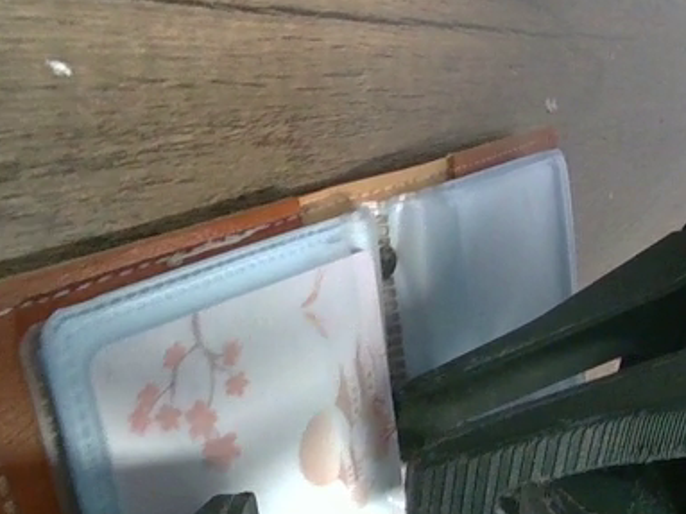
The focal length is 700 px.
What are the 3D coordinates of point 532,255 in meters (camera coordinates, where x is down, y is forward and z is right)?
(0.000, 0.172, 0.047)

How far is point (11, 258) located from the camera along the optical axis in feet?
0.270

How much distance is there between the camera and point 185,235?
0.327ft

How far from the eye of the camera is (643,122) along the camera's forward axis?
0.916 feet

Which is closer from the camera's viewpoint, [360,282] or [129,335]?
[129,335]

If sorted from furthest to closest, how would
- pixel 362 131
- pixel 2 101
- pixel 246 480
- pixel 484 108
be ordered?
1. pixel 484 108
2. pixel 362 131
3. pixel 246 480
4. pixel 2 101

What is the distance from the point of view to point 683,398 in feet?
0.345

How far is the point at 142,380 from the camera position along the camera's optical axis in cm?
9.1

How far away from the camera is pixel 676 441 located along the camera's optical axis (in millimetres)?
105

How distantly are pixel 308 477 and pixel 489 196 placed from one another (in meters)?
0.076

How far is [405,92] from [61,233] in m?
0.081

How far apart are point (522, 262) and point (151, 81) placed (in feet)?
0.337

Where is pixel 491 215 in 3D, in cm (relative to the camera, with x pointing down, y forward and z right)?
(-0.9, 15.7, 3.4)

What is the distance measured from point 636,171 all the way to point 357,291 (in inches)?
7.72

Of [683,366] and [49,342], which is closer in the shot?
[49,342]

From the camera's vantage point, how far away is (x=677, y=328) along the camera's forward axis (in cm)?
13.7

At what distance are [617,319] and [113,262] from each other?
93mm

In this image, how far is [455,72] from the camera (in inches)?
6.32

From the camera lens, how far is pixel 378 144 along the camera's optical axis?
0.451 ft

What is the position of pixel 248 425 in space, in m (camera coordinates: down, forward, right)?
(0.025, 0.104, -0.014)

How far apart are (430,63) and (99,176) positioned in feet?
0.278

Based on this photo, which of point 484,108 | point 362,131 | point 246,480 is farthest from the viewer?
point 484,108

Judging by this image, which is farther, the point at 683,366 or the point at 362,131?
the point at 362,131
